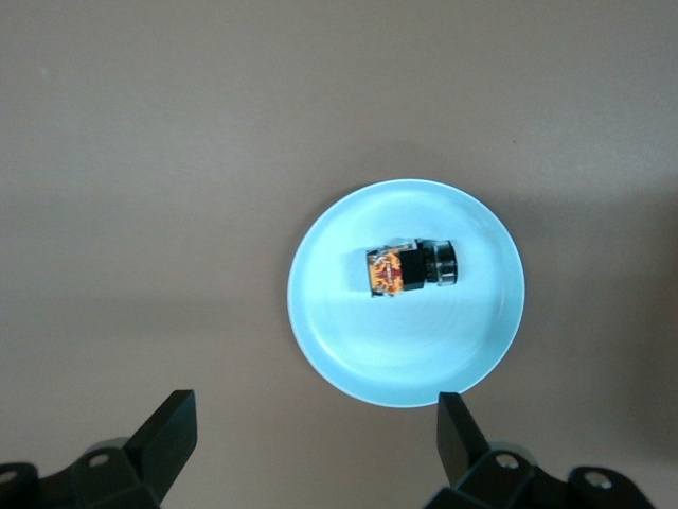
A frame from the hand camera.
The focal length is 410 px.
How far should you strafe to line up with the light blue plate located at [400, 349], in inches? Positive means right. +2.3
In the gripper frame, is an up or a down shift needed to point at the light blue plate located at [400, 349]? down
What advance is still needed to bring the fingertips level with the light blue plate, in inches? 7.1
